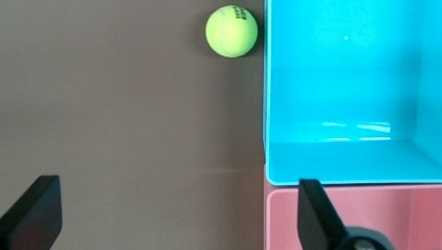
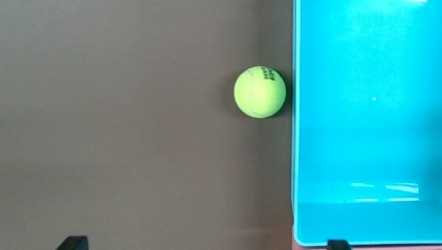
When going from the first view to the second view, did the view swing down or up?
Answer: up
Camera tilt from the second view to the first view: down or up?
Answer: down
